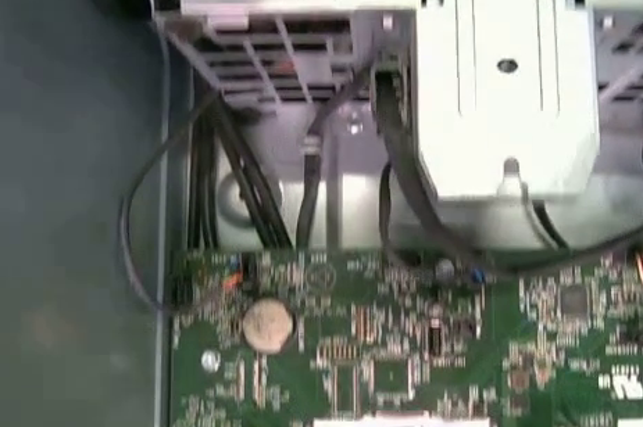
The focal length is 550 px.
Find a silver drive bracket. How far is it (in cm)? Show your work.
Pixel: (504, 99)
Edges: (416, 48), (594, 44)
Size in pixels = sqrt((594 - 416)^2 + (48 - 44)^2) = 178 px
Actual size ≈ 4.8 cm
Distance = focal length * actual size / size in pixels = 550 * 4.8 / 178 = 14.8 cm
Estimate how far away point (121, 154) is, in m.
0.188
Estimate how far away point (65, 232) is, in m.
0.155
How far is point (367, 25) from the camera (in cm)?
16.2
